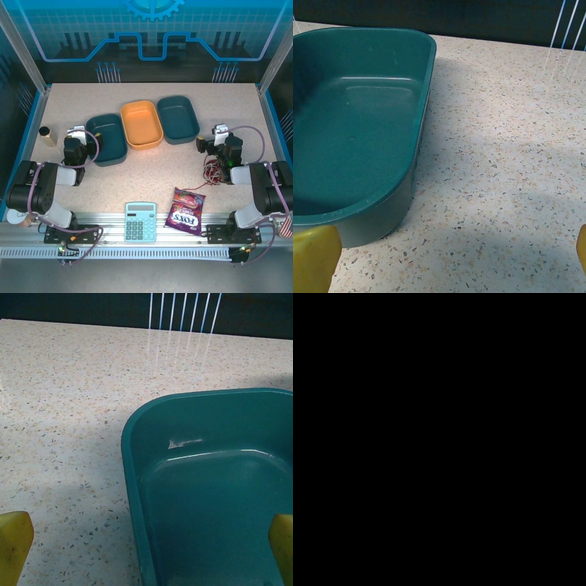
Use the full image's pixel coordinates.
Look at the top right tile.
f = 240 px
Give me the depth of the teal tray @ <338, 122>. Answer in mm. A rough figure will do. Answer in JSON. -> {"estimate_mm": 266}
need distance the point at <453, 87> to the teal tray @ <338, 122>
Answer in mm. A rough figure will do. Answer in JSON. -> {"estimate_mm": 146}
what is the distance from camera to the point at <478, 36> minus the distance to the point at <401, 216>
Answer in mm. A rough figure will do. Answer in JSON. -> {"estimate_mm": 249}
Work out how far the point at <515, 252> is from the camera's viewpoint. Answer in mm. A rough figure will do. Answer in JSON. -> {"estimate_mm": 165}
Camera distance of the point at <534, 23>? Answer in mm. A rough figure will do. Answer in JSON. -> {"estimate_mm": 382}
